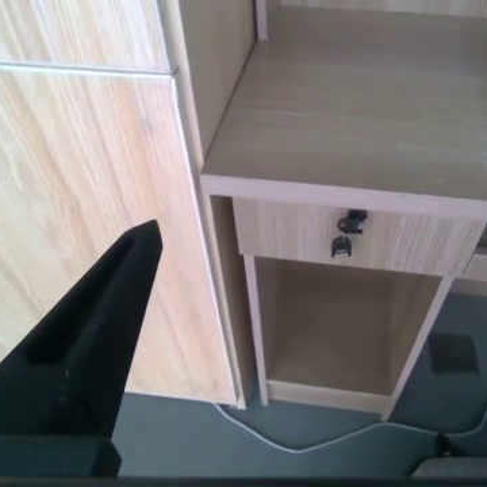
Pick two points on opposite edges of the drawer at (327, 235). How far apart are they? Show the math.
Actual size ~ 28.9 cm
Endpoints: (237, 227), (474, 249)
Size in the image = sqrt((474 - 237)**2 + (249 - 227)**2) = 238 px
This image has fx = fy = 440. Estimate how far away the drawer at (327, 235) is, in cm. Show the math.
Depth = focal length * actual size / size in the image = 440 * 28.9 / 238 = 53.4 cm
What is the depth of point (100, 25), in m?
0.37
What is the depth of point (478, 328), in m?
1.15
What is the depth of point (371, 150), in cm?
50.7
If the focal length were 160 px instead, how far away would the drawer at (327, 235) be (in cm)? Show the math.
Depth = focal length * actual size / size in the image = 160 * 28.9 / 238 = 19.4 cm
